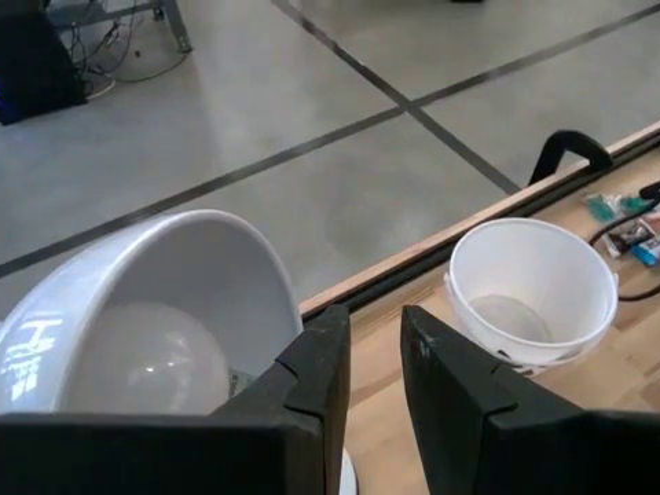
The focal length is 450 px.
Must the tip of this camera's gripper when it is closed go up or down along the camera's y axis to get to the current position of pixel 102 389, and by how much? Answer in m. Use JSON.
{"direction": "down", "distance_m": 0.022}

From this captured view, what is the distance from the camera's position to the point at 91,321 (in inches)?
4.16

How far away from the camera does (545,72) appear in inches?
99.29

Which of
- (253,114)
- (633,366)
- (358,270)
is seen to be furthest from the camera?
(253,114)

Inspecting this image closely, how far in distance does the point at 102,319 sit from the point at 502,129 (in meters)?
2.344

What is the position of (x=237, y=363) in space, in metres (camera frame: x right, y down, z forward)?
(-0.043, 0.054, 0.207)

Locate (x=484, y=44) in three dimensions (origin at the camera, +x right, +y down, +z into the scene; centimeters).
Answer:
(97.4, -127.6, 277.7)

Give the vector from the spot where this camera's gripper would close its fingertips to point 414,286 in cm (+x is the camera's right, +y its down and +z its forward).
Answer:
(9.1, 2.8, 43.4)

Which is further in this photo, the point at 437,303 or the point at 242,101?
the point at 242,101

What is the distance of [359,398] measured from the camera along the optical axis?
46.1 cm

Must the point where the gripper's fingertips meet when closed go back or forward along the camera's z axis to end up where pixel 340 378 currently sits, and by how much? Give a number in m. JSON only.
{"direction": "back", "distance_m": 0.036}

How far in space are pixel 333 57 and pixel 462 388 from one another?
2.974m

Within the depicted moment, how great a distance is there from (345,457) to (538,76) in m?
2.675

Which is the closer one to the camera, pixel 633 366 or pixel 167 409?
pixel 167 409

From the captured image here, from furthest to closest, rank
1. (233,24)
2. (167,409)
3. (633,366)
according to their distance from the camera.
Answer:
1. (233,24)
2. (633,366)
3. (167,409)

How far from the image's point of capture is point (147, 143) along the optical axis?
2.314 meters

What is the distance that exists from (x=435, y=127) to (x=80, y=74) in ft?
7.180

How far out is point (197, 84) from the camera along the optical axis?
8.743 ft

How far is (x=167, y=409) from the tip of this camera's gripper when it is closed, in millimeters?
79

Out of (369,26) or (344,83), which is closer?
(344,83)

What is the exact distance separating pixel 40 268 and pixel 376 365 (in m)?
1.796

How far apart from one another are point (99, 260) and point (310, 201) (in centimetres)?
184.7

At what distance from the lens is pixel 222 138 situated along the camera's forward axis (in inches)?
90.59

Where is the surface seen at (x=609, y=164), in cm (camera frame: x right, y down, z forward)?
(40.5, -12.0, 63.3)

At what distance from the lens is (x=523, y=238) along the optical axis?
46.1 cm

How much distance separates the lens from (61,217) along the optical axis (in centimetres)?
199.4

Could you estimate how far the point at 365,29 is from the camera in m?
3.005
